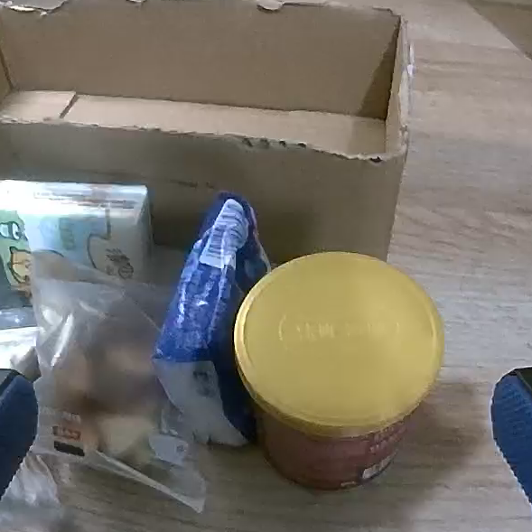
From the camera's view, to reach the yellow lid at <339, 337>, which way must the blue packet at <192, 358> travel horizontally?
Answer: Right.
With the gripper fingers opening to 9 cm, is the yellow lid at <339, 337> narrow enough to fit between them?
Answer: Yes.
